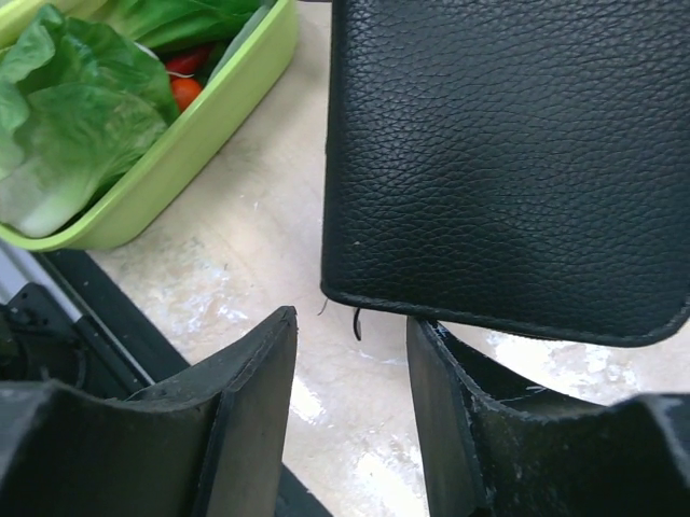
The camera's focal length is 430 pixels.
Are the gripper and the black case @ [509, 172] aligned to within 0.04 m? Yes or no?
no
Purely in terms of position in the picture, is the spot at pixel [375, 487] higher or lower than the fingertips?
lower
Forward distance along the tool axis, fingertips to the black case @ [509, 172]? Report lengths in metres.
approx. 0.006 m
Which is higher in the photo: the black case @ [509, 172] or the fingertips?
the black case @ [509, 172]
